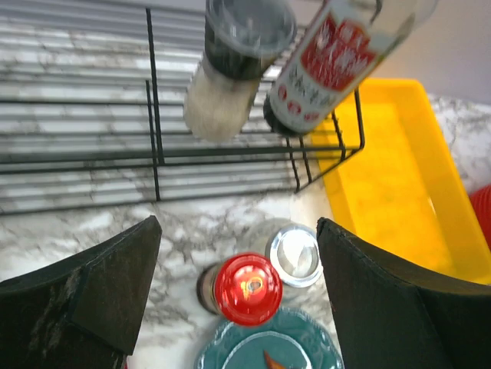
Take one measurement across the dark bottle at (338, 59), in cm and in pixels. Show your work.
Physical span ~ 5.9 cm
Edges: (308, 29), (361, 81)
Apparent span = sqrt((361 - 308)**2 + (81 - 29)**2) = 74 px
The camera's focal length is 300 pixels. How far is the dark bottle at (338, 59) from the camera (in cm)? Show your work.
Depth = focal length * physical span / apparent span = 300 * 5.9 / 74 = 23.9 cm
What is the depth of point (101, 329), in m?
0.093
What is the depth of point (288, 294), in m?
0.427
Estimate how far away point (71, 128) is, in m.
0.402
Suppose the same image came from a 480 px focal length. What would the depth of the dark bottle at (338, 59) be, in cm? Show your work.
Depth = focal length * physical span / apparent span = 480 * 5.9 / 74 = 38.3 cm
